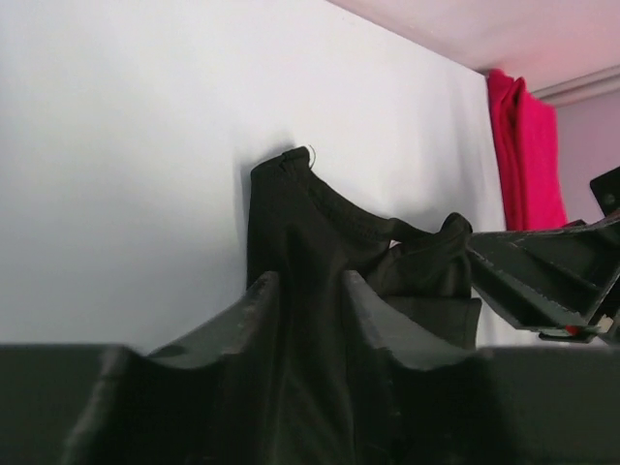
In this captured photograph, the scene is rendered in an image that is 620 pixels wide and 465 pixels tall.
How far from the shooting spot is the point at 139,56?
121 mm

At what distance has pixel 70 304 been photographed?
0.326ft

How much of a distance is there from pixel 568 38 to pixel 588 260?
8.89 inches

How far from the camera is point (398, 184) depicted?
237 millimetres

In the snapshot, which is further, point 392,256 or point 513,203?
point 513,203

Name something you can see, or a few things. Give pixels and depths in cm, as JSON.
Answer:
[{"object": "black cloth", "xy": [291, 213], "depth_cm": 16.4}]

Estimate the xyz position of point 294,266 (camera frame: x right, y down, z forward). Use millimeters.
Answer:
(-8, 15, 164)

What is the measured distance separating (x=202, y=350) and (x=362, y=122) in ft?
0.56

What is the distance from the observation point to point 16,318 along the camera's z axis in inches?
3.58

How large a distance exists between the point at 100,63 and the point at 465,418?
5.03 inches

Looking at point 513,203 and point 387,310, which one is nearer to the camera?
point 387,310

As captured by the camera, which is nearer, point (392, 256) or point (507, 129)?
point (392, 256)

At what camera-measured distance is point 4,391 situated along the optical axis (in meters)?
0.03

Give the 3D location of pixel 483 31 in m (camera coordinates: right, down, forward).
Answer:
(0.129, -0.152, 0.288)

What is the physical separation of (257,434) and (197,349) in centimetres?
2.4

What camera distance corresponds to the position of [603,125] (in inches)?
21.74

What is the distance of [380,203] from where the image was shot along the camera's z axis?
0.22 meters

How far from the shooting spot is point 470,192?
12.93 inches
